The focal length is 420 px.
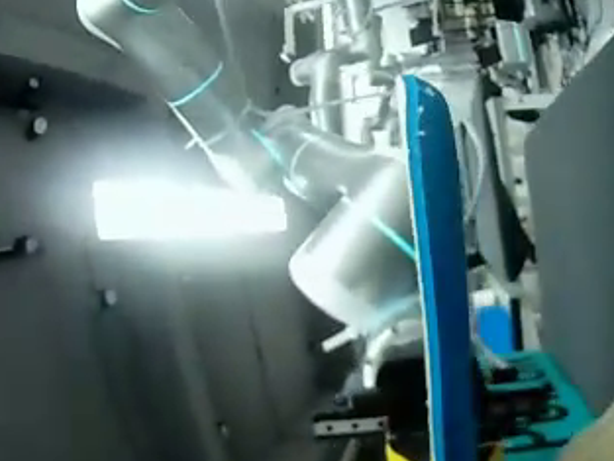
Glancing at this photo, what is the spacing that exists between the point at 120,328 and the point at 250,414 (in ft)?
5.78

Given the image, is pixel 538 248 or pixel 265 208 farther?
pixel 265 208

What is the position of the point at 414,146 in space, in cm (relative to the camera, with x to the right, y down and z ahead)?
(2.3, -1.9, 8.9)

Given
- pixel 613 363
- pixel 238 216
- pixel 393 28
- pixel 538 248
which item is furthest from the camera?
pixel 393 28

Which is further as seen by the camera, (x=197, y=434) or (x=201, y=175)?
(x=201, y=175)

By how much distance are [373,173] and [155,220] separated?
208.0cm

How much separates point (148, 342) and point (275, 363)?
1.84 m

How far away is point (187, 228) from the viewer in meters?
2.50

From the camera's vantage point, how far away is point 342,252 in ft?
1.23

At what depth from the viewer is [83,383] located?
2.38m

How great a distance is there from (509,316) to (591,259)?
109.4 cm

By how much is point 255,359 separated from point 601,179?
4.16m

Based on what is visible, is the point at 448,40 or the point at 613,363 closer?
the point at 613,363

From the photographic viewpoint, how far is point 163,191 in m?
2.33

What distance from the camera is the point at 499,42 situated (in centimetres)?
280.3

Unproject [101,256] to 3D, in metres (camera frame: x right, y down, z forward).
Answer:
(-1.494, 0.087, 2.725)

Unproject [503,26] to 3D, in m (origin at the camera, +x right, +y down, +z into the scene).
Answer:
(1.337, -1.677, 2.698)

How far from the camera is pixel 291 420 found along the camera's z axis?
4.52 metres

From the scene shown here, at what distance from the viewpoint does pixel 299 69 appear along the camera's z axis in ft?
4.90

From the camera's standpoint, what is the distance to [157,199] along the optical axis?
7.482ft

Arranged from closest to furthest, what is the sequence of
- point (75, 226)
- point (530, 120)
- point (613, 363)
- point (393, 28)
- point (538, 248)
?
1. point (613, 363)
2. point (538, 248)
3. point (530, 120)
4. point (75, 226)
5. point (393, 28)

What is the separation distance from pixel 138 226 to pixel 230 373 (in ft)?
6.99

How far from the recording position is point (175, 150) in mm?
3381
